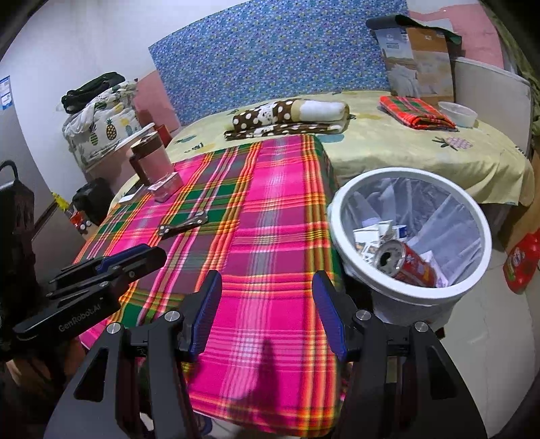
the surface at (x=181, y=177) z-depth (inches): 19.5
proximity winner the surface at (x=225, y=273) vs the surface at (x=177, y=125): surface at (x=225, y=273)
depth order the surface at (x=252, y=64) vs the surface at (x=333, y=232) - farther: surface at (x=252, y=64)
true distance the surface at (x=225, y=273) to the surface at (x=252, y=64) (inches): 55.9
the surface at (x=181, y=177) distance from the surface at (x=177, y=125) (inches): 51.0
